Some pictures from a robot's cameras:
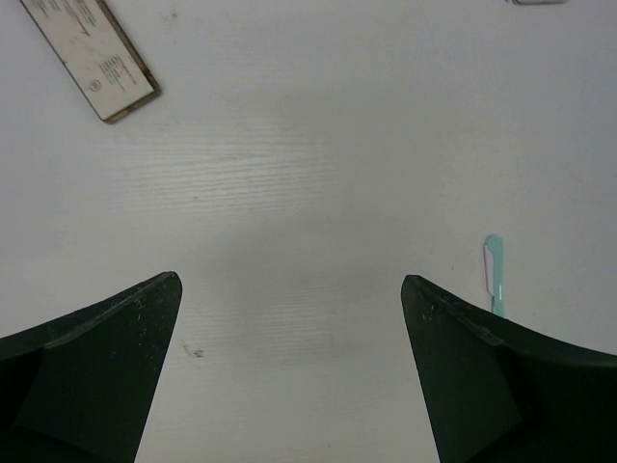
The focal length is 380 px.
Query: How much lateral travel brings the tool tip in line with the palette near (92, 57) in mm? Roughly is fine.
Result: left: 154
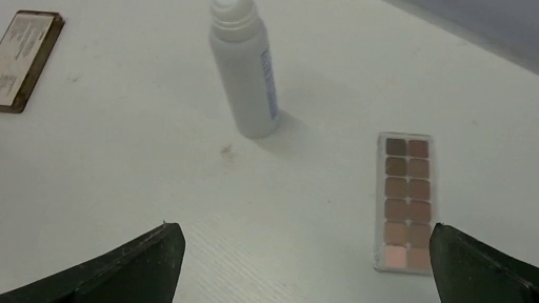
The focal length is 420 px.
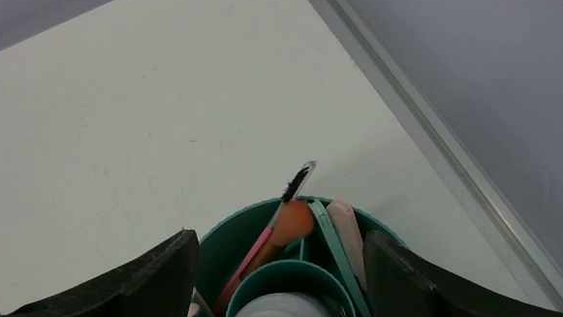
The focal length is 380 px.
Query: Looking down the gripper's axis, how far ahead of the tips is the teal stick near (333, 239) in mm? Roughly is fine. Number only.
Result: 37
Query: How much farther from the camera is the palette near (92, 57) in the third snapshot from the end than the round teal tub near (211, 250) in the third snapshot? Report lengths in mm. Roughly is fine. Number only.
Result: 47
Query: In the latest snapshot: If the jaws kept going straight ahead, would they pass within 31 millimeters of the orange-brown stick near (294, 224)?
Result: No.
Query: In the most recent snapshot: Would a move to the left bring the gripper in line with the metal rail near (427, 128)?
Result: No.
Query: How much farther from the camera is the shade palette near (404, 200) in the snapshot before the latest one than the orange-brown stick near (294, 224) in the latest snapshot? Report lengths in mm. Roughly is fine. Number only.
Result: 157
